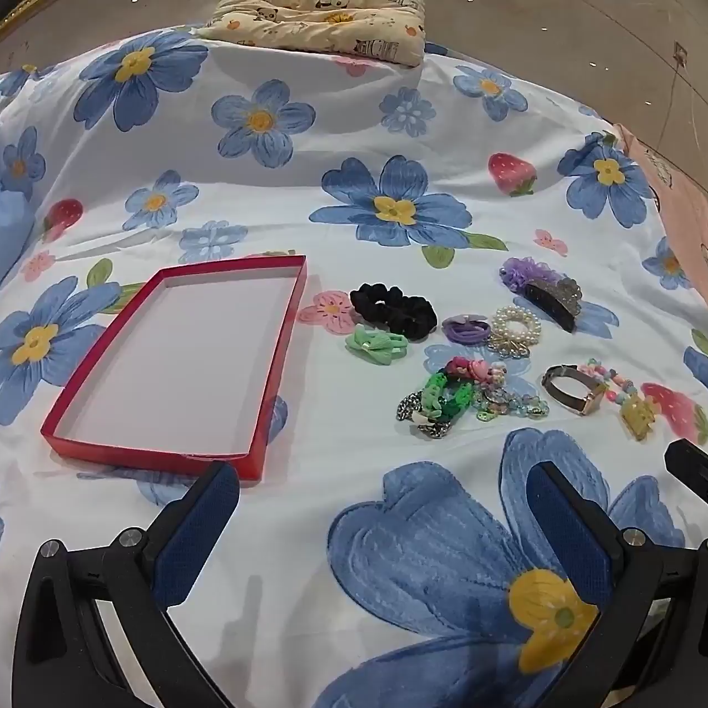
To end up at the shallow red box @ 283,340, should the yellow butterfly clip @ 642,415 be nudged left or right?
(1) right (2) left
(2)
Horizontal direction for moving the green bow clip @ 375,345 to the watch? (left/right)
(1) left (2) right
(2)
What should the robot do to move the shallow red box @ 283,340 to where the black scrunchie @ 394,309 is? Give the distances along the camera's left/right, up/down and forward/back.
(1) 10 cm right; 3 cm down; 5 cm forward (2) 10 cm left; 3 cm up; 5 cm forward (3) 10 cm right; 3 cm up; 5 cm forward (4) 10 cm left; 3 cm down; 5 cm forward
(3)
